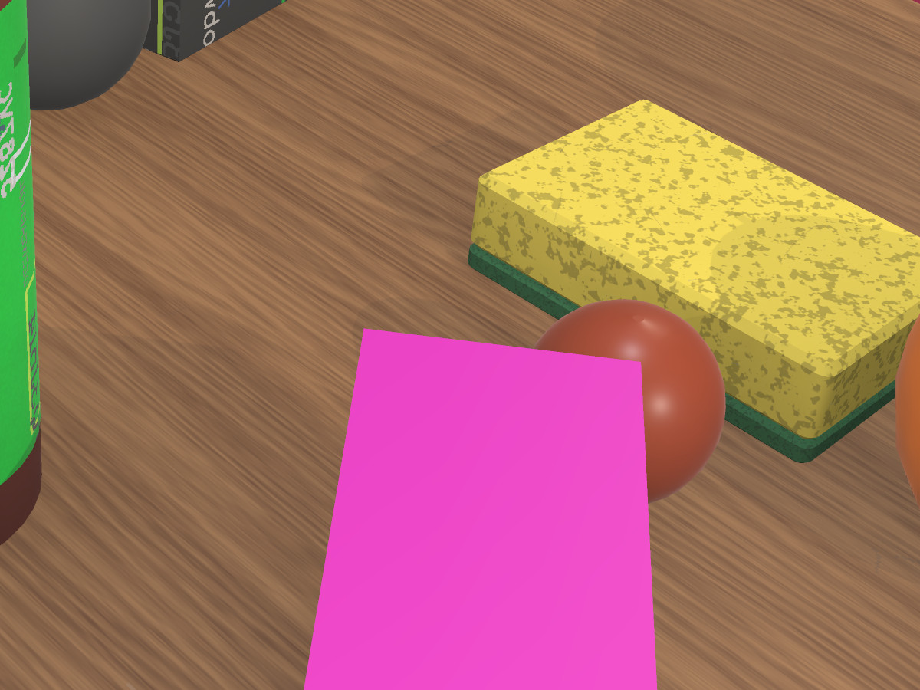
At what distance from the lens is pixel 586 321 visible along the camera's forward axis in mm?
360

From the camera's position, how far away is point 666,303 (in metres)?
0.403

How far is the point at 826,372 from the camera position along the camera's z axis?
1.249 feet

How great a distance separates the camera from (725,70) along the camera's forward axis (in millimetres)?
548

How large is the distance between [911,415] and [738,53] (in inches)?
9.16

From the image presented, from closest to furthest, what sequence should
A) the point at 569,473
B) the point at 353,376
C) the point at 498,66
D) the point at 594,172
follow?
the point at 569,473
the point at 353,376
the point at 594,172
the point at 498,66

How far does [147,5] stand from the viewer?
0.470 meters

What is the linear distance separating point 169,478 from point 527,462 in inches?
4.41

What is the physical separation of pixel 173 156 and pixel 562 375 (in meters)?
0.201

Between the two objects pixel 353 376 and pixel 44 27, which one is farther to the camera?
pixel 44 27

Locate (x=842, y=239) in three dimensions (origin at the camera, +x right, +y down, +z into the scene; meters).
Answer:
(0.090, -0.025, 0.423)

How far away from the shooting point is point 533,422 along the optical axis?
290 mm

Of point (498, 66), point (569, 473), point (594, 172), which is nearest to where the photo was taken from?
point (569, 473)

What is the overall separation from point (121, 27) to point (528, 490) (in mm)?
231

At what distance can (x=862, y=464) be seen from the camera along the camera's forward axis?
15.67 inches

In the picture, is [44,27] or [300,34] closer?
[44,27]

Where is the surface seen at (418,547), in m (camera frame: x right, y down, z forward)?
(-0.006, 0.030, 0.264)

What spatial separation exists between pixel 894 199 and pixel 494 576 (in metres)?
0.272

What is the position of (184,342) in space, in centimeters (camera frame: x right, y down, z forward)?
(-6.2, -0.1, 40.7)

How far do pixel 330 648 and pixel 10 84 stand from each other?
11.5cm

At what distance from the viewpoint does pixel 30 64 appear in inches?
17.81

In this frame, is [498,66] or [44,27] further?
[498,66]

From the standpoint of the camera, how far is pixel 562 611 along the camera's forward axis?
0.256 metres
